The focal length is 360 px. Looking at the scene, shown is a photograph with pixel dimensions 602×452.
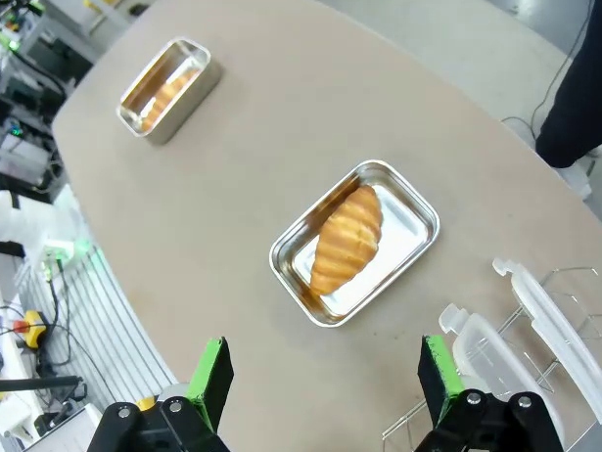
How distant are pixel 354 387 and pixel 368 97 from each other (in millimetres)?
391

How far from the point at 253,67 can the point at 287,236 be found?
32.2 centimetres

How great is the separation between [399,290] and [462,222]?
0.363 ft

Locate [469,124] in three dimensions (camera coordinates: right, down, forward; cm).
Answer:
(21.5, -13.1, 41.1)

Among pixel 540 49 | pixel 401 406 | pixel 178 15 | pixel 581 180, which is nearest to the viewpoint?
pixel 401 406

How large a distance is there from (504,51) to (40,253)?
185.5cm

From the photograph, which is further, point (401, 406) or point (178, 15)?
point (178, 15)

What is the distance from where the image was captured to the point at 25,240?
0.815 m

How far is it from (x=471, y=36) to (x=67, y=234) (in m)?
1.711

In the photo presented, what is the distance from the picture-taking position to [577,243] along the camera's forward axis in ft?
1.078

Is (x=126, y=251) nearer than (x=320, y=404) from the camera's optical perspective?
No

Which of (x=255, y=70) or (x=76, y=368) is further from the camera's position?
(x=76, y=368)

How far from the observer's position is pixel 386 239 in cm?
43.3

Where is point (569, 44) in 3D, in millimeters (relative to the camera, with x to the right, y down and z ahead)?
(1180, -809, 1096)

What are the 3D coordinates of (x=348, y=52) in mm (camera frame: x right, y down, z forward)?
(75, -269, 507)

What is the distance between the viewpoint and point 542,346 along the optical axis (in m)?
0.324

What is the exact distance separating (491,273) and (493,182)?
10.9 centimetres

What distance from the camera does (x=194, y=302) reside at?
540 mm

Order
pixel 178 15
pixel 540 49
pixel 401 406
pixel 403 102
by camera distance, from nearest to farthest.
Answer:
pixel 401 406 → pixel 403 102 → pixel 178 15 → pixel 540 49

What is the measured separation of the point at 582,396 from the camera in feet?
0.937

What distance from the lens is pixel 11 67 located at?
1.240 metres

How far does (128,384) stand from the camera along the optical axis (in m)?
0.713

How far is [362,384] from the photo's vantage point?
0.407 m
